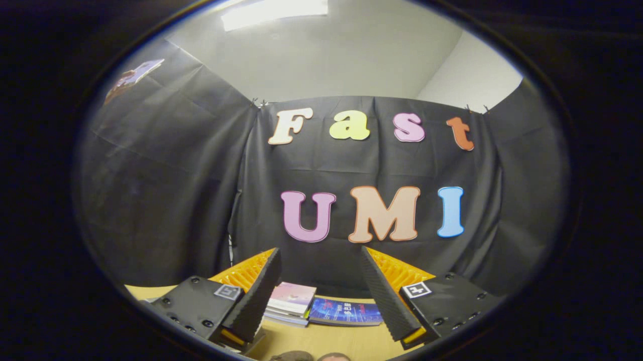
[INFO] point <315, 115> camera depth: 107 centimeters
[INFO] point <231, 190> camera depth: 97 centimeters
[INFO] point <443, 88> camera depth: 133 centimeters
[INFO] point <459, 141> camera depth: 80 centimeters
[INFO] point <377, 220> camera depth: 81 centimeters
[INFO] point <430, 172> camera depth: 81 centimeters
